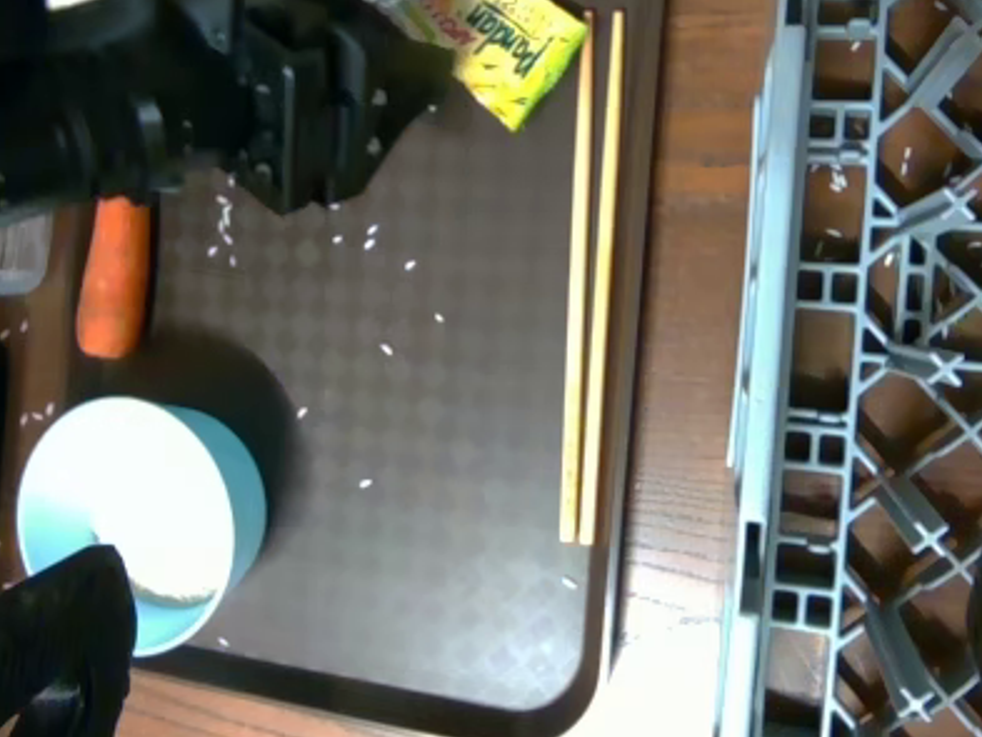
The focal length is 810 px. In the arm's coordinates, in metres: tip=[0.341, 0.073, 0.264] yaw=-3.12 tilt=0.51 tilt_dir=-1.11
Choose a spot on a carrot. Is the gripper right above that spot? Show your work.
Carrot: pixel (111, 306)
Spot straight below the gripper: (702, 410)
Gap right in the picture ≈ -0.288 m
Gap up in the picture ≈ 0.046 m
Picture right, in the arm's axes = (cos(yaw), sin(yaw)) = (cos(-3.12), sin(-3.12)) = (-1.000, -0.022)
Picture up, in the arm's axes = (-sin(yaw), cos(yaw)) = (0.022, -1.000)
Move = gap right * picture right + gap up * picture up = -0.288 * (-1.000, -0.022) + 0.046 * (0.022, -1.000) = (0.289, -0.040) m
Target = tip + move = (0.341, 0.073) + (0.289, -0.040) = (0.630, 0.033) m
Length of the move = sqrt(0.289^2 + (-0.040)^2) = 0.292 m
Lined up (within 0.02 m)? 0.292 >= 0.02, so no
